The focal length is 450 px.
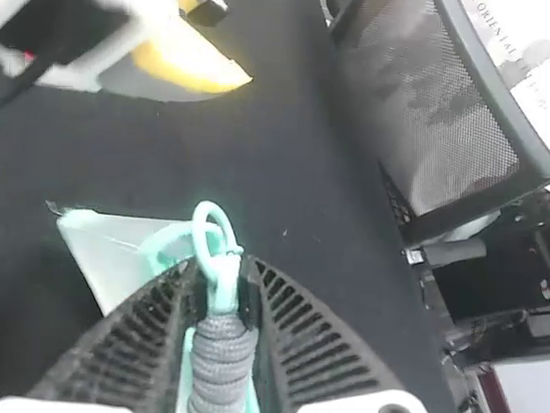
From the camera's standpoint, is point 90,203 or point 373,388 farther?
point 90,203

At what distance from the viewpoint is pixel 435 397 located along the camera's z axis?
0.495 metres

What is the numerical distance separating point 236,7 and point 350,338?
0.534 m

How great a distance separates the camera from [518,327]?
1488 millimetres

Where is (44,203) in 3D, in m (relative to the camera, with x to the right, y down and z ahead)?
(-0.175, -0.002, 0.342)

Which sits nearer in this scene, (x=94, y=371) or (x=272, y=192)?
(x=94, y=371)

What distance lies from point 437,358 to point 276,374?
0.484m

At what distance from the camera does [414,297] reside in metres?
0.535

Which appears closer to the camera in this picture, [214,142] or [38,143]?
[38,143]

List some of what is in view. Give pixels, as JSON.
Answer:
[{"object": "mint ring", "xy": [212, 230]}]

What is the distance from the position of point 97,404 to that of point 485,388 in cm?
165.8

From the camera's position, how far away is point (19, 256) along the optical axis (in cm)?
31.9

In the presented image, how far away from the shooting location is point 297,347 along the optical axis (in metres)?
0.095

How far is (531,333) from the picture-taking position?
1.459m

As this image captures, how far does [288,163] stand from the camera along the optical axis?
19.81 inches

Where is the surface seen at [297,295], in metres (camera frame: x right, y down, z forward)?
(0.005, 0.022, 0.112)

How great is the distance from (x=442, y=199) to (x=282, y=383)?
0.667 meters

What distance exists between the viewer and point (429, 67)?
695mm
